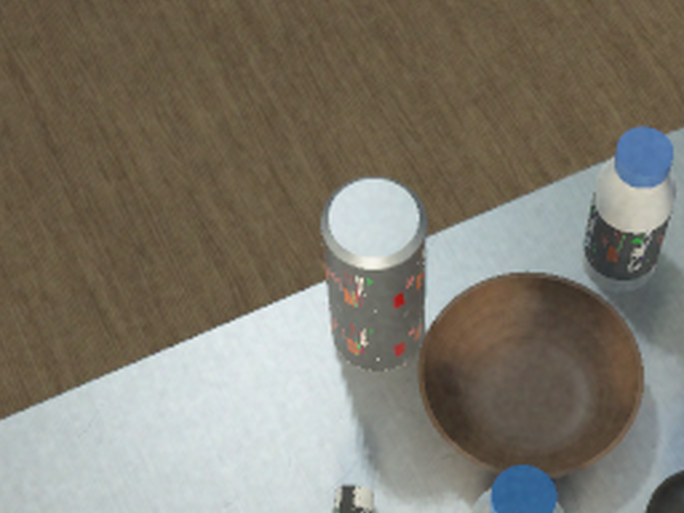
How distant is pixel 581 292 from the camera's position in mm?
915

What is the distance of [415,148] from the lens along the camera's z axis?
1.859 metres

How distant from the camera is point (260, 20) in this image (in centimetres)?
194.6

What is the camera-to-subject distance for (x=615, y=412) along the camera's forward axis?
0.895 meters

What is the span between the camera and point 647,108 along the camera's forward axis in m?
1.874

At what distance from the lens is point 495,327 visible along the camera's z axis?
3.053 feet
